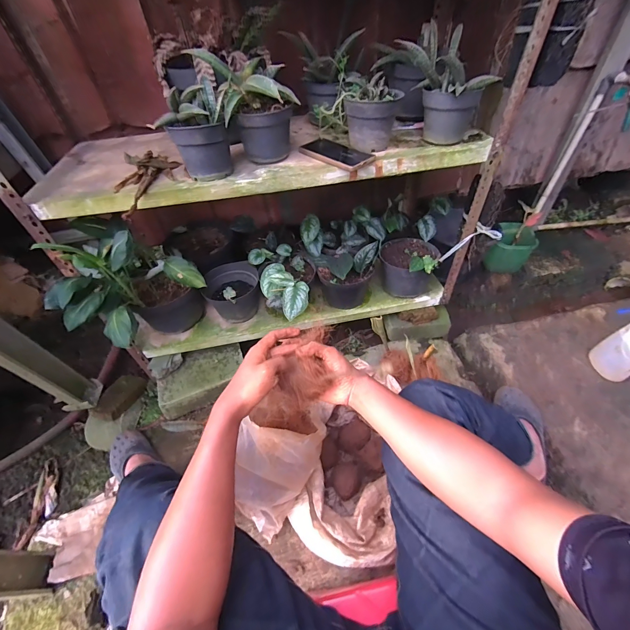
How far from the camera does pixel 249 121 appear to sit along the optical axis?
22.78 inches

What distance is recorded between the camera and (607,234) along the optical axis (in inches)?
55.18

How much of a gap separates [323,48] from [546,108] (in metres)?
0.84

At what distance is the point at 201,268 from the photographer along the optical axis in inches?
41.75

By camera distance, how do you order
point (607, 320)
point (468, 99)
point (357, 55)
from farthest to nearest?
1. point (607, 320)
2. point (357, 55)
3. point (468, 99)

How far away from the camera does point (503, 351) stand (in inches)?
39.80

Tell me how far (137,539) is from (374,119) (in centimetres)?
78.1

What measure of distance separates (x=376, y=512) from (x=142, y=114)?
1.23m

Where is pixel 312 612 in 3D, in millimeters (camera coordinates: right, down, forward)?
(-4, 383, 390)

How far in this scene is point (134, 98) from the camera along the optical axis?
2.897 feet

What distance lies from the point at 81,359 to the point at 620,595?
1468 mm

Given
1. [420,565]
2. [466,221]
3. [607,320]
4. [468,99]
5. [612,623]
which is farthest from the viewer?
[607,320]

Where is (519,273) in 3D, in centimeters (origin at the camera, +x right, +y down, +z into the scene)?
(85.7, -17.5, 127.4)

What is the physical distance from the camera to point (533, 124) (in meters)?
1.14

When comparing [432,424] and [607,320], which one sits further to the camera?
[607,320]

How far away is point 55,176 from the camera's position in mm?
678

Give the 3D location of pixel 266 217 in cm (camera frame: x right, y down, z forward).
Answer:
(-19.5, -38.9, 121.5)

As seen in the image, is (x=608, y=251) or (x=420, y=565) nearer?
(x=420, y=565)

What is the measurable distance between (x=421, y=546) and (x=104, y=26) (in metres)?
1.33

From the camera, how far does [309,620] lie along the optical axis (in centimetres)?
38.0

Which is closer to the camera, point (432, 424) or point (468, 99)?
point (432, 424)

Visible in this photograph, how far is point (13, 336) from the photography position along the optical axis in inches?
28.99

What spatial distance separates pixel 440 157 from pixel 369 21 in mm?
520
